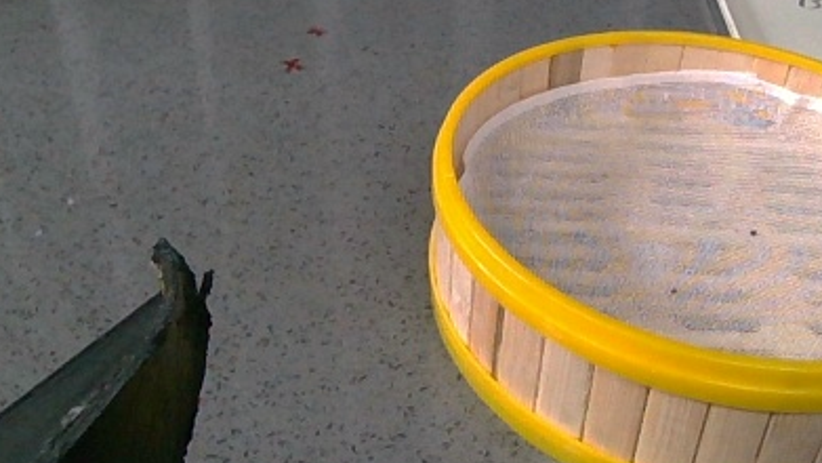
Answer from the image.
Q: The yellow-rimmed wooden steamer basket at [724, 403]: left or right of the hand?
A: Right.
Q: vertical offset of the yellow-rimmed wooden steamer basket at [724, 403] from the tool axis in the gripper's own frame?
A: 11.5 cm down.
